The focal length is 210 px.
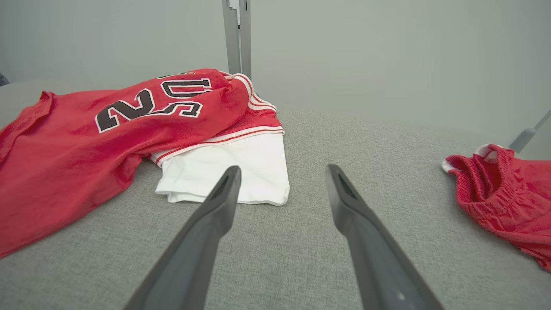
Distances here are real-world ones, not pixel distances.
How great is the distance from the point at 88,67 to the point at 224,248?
3.127 feet

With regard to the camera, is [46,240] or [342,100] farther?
[342,100]

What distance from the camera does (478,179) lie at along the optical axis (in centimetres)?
22.1

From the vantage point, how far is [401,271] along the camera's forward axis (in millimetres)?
58

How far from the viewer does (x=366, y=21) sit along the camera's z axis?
0.550 m

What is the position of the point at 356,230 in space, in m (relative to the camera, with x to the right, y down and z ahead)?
(0.029, 0.027, 0.075)

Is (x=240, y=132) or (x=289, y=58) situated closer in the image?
(x=240, y=132)

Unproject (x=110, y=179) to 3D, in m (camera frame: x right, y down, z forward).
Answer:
(-0.153, 0.023, 0.196)

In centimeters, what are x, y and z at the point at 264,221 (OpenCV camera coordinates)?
(-0.9, 6.1, 19.4)

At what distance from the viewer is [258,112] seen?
32.9cm

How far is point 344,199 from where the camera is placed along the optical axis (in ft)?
0.274

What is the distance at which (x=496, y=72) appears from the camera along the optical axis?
0.576 meters

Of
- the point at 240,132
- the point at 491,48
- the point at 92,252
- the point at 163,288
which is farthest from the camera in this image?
the point at 491,48

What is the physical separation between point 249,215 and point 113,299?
11.4 centimetres

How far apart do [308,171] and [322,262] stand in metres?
0.100

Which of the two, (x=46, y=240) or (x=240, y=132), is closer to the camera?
(x=46, y=240)

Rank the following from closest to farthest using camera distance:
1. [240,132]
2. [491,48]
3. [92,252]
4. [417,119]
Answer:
[92,252]
[240,132]
[491,48]
[417,119]

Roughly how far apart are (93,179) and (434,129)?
478 mm

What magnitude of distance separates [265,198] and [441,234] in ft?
0.553

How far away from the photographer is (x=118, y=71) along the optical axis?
0.747 meters

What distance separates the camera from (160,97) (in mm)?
266

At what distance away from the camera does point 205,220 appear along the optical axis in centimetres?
7.7

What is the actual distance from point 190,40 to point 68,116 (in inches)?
18.13
